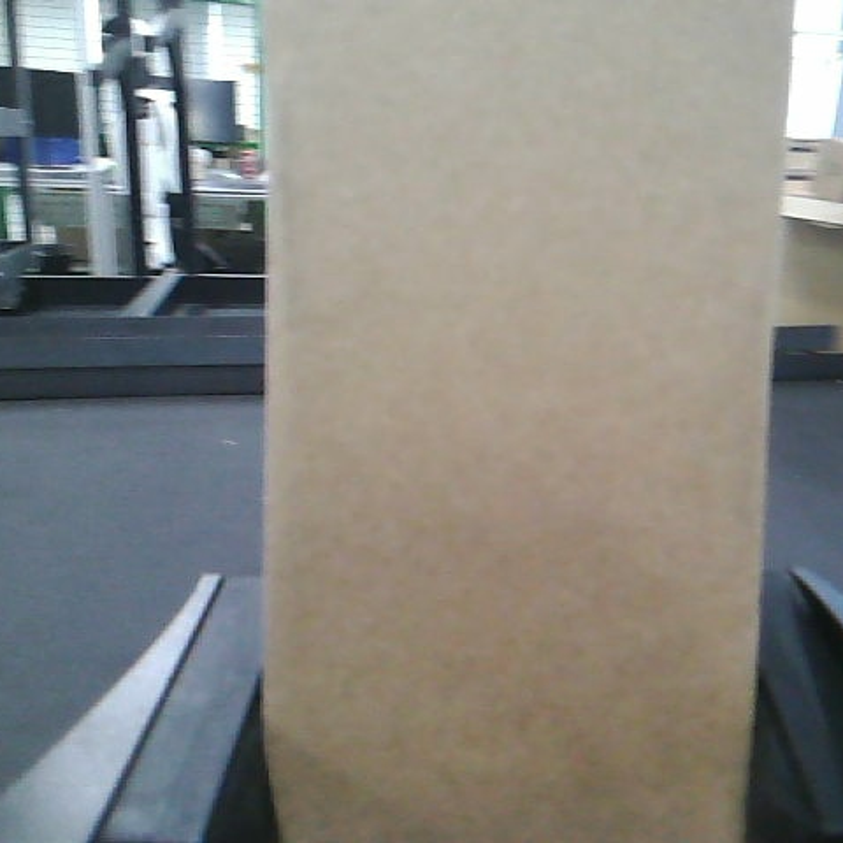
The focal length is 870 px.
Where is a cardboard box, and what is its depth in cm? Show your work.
Position in the image: (529, 389)
Endpoints: (266, 421), (766, 421)
Span in the image = 766 - 266 = 500 px
Actual span ≈ 4.9 cm
Distance from the camera = focal length · actual span / span in the image = 870 · 4.9 / 500 = 8.5 cm
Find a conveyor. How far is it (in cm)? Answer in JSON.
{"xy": [92, 494], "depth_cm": 79.9}
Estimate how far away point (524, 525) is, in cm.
8.6
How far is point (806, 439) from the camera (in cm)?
106.1
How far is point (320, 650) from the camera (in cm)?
8.6
